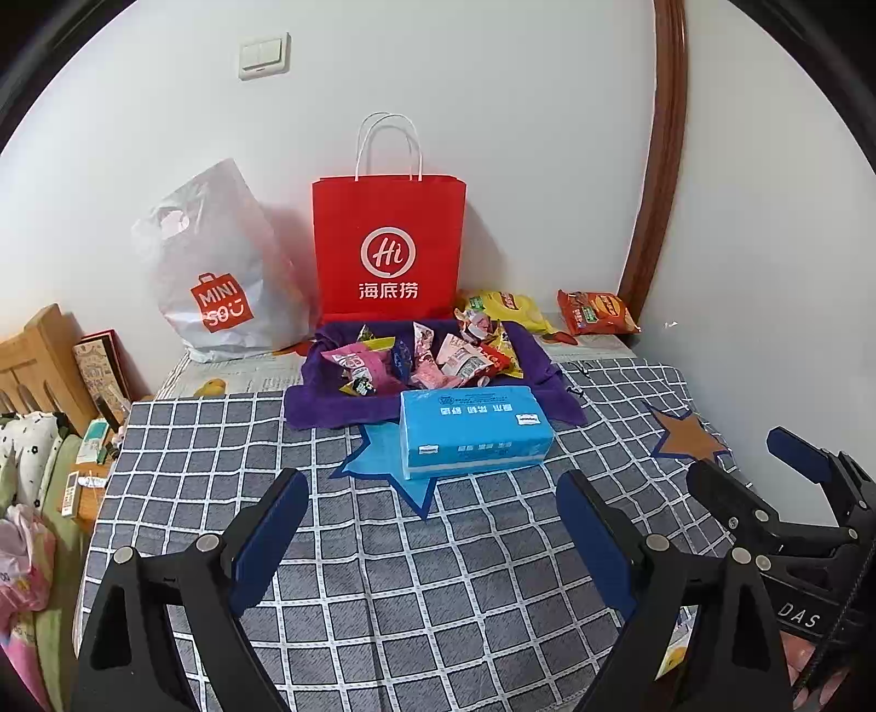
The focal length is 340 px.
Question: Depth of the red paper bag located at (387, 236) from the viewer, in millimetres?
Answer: approximately 475 mm

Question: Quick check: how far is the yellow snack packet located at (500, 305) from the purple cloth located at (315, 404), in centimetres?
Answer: approximately 39.7 cm

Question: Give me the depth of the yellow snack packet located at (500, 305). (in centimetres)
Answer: approximately 61.9 cm

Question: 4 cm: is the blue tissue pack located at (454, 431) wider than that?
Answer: yes

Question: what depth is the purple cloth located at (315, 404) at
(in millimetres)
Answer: approximately 380 mm

